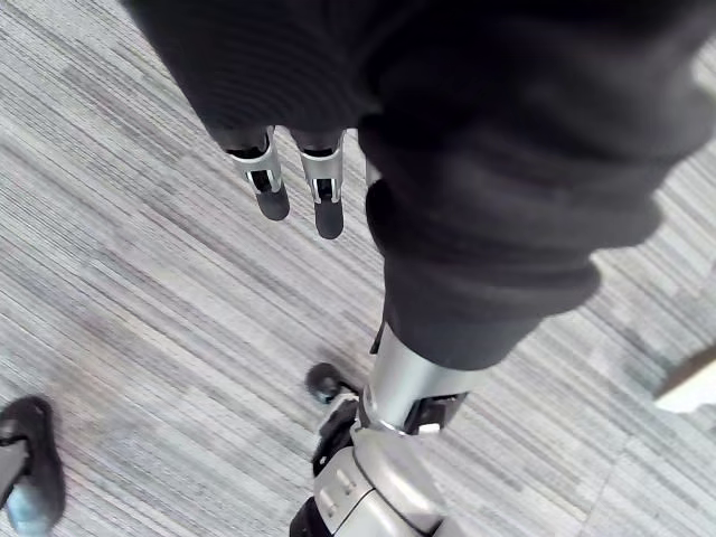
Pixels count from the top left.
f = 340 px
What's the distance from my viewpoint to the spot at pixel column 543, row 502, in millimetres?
647
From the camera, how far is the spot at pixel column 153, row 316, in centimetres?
55.9
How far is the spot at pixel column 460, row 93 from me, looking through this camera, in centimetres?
5.5
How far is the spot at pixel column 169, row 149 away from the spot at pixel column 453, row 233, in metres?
0.632
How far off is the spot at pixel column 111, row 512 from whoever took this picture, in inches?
21.5
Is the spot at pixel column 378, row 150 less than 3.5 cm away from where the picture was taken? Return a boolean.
false
